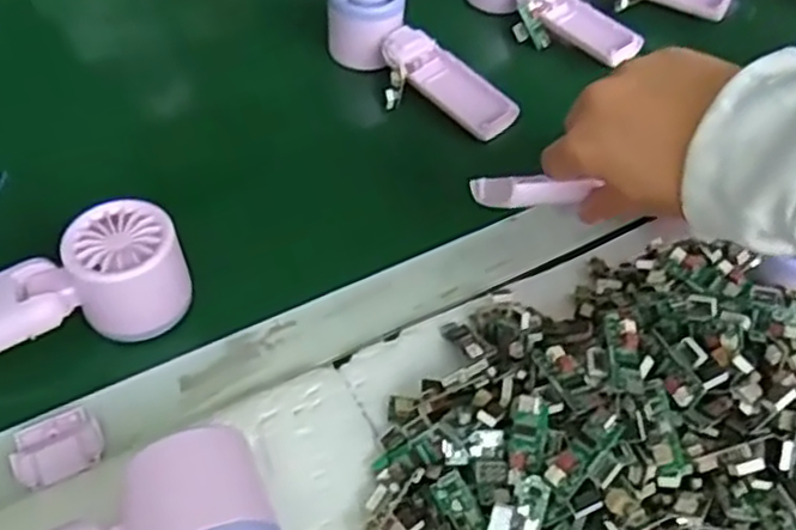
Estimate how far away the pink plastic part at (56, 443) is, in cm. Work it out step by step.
Opposite edges: (11, 468), (102, 431)
Physical size: about 4.6 cm
Size in pixels = sqrt((102 - 11)^2 + (468 - 431)^2) = 98 px
Focal length: about 800 px
Distance = focal length * physical size / size in pixels = 800 * 4.6 / 98 = 37.6 cm
